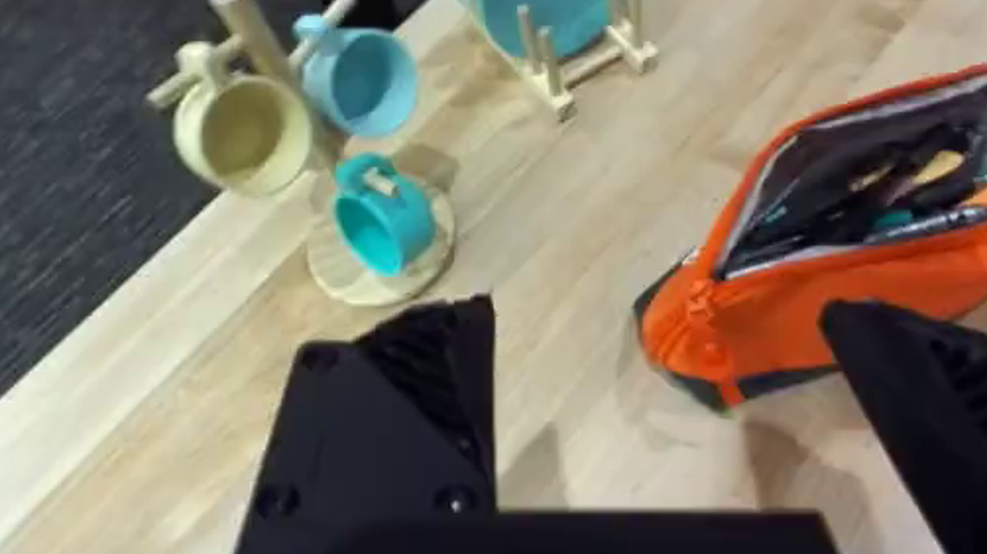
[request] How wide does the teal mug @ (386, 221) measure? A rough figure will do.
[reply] Approximately 7 cm.
